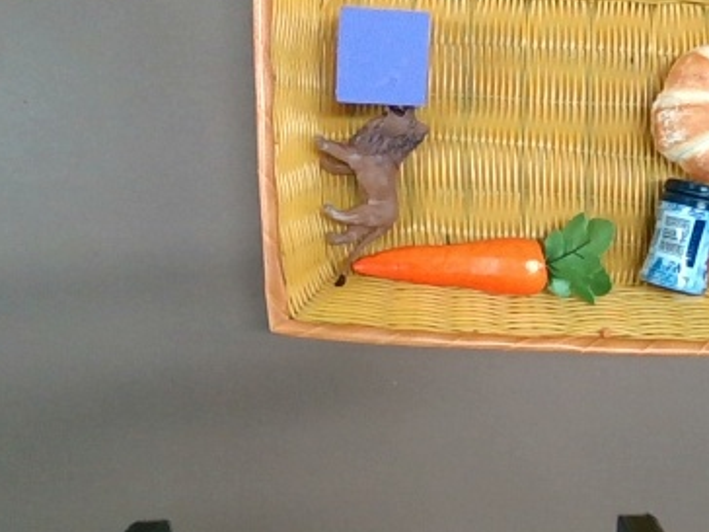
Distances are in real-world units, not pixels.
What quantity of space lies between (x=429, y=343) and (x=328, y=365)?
4.13 inches

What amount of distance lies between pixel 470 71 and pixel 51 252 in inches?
13.63

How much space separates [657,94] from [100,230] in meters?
0.432

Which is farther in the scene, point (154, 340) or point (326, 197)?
point (154, 340)

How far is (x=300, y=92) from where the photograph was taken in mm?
534

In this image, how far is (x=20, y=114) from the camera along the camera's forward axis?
593mm

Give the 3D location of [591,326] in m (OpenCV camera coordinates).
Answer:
(0.170, 0.043, 0.525)

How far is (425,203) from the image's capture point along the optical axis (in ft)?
1.857

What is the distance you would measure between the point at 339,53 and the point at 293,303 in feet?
0.564

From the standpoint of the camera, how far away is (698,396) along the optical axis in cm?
56.4

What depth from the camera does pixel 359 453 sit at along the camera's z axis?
1.968ft

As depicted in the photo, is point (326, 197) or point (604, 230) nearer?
point (604, 230)

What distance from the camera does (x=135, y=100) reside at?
0.581 metres

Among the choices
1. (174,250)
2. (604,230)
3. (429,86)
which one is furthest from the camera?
(174,250)

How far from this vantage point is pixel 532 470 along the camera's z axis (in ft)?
1.924

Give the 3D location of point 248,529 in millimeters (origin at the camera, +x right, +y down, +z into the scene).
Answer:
(-83, 210, 618)

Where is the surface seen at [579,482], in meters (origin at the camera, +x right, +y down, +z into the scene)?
(0.179, 0.172, 0.584)

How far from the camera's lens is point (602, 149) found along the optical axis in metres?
0.545

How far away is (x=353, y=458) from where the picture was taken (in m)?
0.601

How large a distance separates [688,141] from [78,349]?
1.581ft

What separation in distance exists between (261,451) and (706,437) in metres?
0.351

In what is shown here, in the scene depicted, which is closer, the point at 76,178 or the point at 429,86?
the point at 429,86

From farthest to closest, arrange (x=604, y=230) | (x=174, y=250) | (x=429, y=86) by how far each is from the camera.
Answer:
1. (x=174, y=250)
2. (x=429, y=86)
3. (x=604, y=230)
